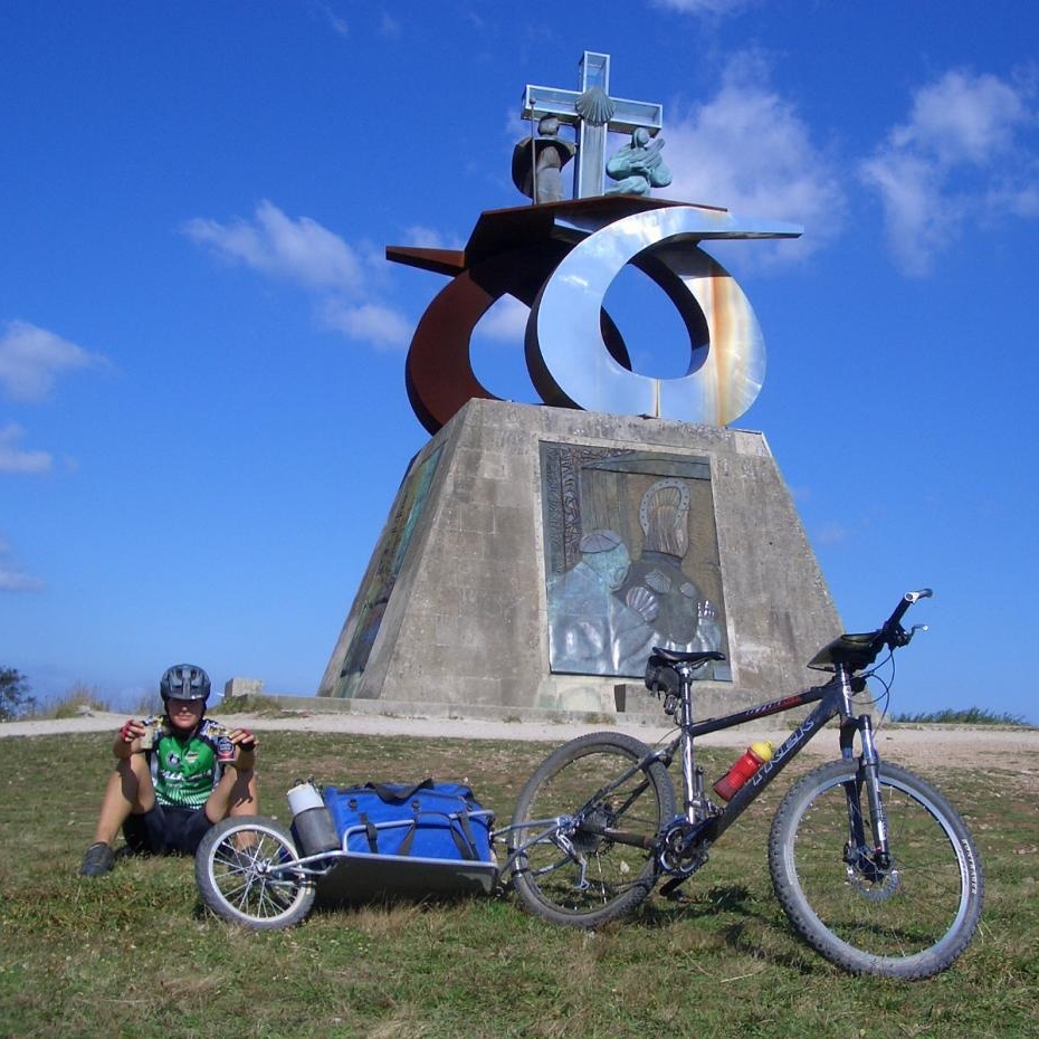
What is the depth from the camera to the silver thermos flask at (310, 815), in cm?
411.3
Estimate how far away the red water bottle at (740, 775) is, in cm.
418.0
